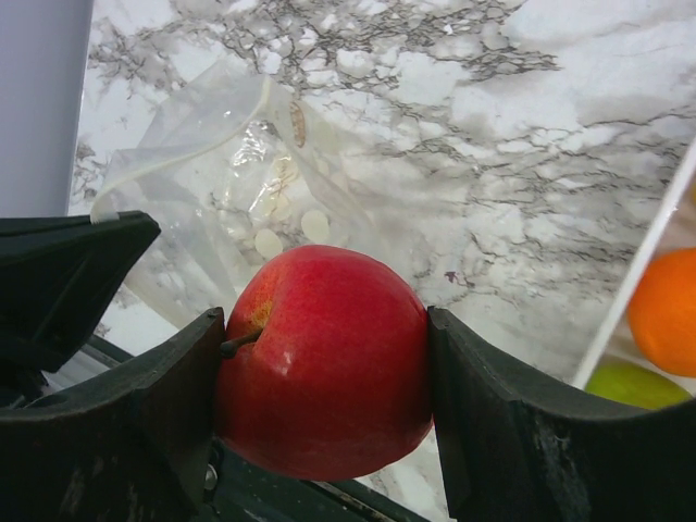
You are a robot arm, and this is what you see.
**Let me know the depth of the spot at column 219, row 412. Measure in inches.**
4.6 in

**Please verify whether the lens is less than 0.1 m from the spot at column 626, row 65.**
no

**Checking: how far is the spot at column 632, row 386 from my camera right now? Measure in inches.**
9.7 in

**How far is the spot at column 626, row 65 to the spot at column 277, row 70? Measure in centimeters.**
29.1 cm

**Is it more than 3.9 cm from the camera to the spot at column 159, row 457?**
yes

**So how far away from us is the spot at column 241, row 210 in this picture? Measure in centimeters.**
43.7 cm

